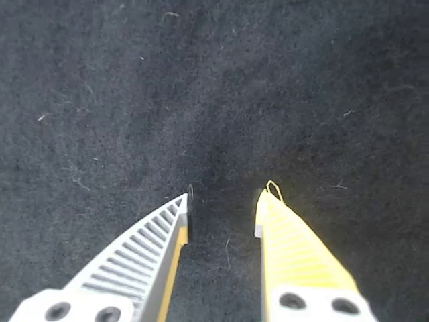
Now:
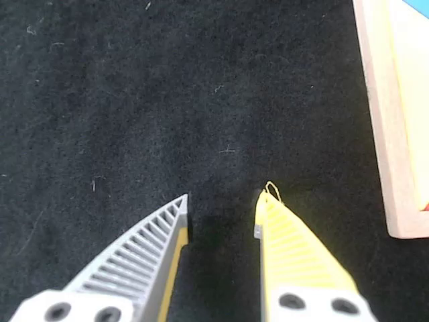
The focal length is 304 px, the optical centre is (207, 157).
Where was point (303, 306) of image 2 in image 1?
on the gripper
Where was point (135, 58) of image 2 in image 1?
[261, 53]
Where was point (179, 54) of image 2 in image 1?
[314, 59]
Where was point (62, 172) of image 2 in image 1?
[159, 169]
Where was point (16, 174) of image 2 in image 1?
[109, 160]
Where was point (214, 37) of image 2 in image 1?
[362, 47]
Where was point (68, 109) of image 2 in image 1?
[173, 101]
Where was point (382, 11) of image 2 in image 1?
out of view
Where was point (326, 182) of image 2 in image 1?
[425, 233]
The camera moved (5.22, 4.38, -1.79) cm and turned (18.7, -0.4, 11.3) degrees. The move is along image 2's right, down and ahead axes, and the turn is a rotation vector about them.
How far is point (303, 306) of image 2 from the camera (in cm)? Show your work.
Same point in image 1: it moves with the camera, so can't triangulate
Depth ≈ 7.1 cm
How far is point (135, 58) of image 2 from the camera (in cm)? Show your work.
Same point in image 1: (261, 53)
Lens distortion: small
Corrected for the turn = (261, 53) rotated by (-18.7, 0.4, -11.3) degrees = (249, 147)
Disparity in x = 249 - 135 = 114 px
Pixels from centre = 249 - 207 = 42 px
Depth = (focal length × move right - pixels from centre × move ahead) / disparity = (304 × 5.22 - 42 × (-1.79)) / 114 = (1586.88 - (-75.18)) / 114 = 1662.06 / 114 = 14.6 cm
